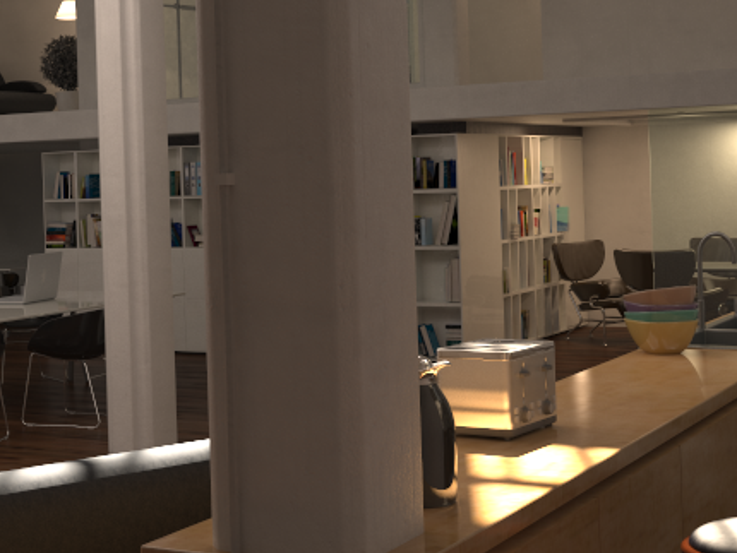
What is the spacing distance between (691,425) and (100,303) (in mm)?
9038

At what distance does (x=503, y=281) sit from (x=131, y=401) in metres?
7.22

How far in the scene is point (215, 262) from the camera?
3.65m

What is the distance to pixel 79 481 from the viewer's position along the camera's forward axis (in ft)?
16.4

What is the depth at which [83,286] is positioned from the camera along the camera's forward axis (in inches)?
736

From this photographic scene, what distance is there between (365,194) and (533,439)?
1.87 m

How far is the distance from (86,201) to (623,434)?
1429 cm

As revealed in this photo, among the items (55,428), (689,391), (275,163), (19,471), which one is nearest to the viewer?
(275,163)

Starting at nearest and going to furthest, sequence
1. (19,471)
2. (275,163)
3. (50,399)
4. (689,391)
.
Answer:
(275,163) < (19,471) < (689,391) < (50,399)

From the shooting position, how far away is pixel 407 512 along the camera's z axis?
3782mm

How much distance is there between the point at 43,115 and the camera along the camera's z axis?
719 inches

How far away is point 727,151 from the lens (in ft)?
50.2

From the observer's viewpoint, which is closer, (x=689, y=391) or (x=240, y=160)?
(x=240, y=160)

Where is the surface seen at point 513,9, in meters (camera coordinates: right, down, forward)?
(1.94, -3.61, 20.74)

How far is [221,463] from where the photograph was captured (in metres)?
3.68

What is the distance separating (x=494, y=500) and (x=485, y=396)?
0.96 meters

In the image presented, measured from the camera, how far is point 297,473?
359 cm

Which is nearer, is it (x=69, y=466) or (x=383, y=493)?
(x=383, y=493)

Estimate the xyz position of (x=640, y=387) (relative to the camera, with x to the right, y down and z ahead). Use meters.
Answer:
(1.08, 0.44, 6.39)

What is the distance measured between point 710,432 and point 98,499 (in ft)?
7.99

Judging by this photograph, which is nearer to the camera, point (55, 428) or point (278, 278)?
point (278, 278)

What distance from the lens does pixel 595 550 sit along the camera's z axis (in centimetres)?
476

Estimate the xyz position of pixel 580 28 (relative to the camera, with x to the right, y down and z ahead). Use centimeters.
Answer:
(229, -272, 1688)
